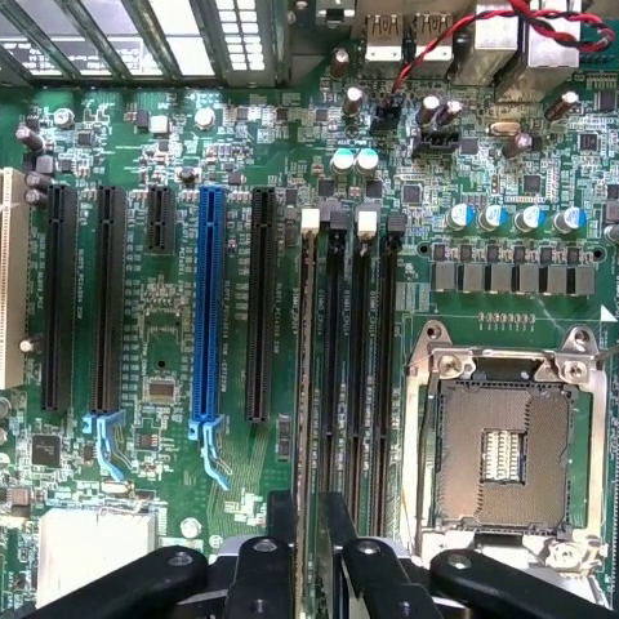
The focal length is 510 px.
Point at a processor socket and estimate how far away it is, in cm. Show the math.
Pixel: (506, 458)
Opposite edges: (401, 443), (605, 451)
Apparent span = √((605 - 401)² + (451 - 443)²) = 204 px
True span ≈ 7.8 cm
Depth = focal length · true span / apparent span = 510 · 7.8 / 204 = 19.5 cm
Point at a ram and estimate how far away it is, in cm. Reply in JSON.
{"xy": [307, 374], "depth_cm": 19.6}
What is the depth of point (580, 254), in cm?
19.5
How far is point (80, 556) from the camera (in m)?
0.199
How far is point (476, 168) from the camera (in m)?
0.198
